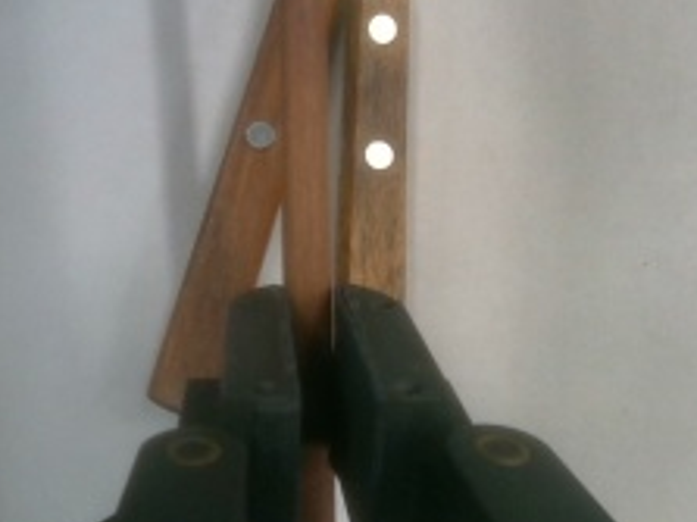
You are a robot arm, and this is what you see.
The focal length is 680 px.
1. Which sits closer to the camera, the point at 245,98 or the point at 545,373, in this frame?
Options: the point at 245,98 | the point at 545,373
the point at 245,98
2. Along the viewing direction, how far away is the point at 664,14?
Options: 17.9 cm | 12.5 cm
17.9 cm
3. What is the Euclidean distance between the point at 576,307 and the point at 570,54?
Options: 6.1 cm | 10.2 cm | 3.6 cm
6.1 cm
